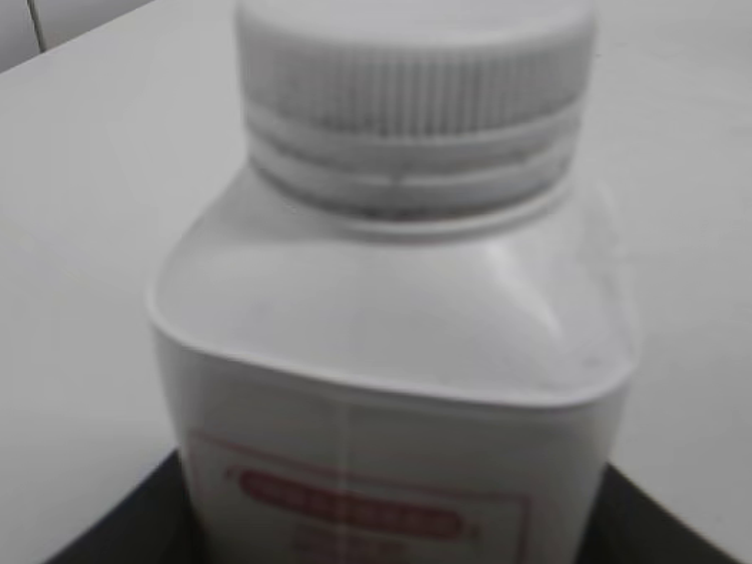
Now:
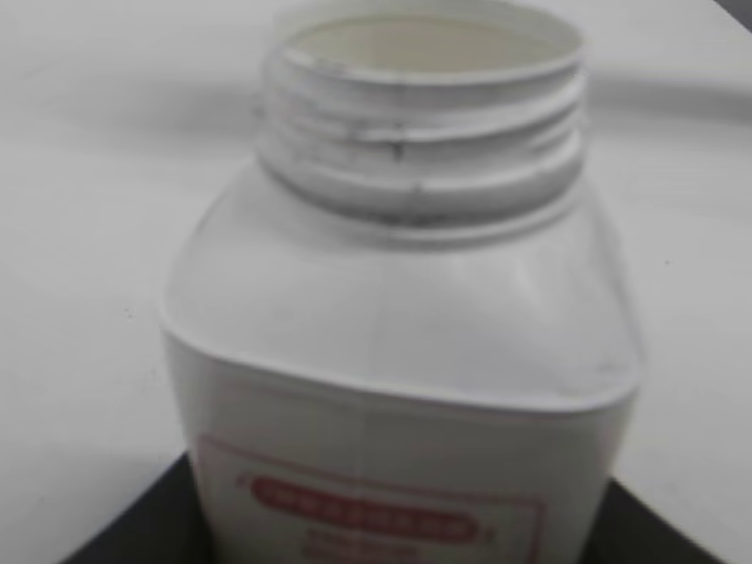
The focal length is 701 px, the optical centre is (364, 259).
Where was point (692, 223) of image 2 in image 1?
out of view
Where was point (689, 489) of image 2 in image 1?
out of view
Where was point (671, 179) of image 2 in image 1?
out of view
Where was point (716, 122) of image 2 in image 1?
out of view
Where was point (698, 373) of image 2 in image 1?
out of view
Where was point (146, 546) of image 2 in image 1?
on the gripper
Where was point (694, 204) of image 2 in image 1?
out of view
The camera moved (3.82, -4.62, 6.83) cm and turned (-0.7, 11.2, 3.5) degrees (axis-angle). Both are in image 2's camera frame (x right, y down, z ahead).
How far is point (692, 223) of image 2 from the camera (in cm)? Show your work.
In image 1: out of view, so can't triangulate
Depth by eye ≈ 25.9 cm
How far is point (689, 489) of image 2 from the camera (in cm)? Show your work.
In image 1: out of view, so can't triangulate
Depth by eye ≈ 16.3 cm
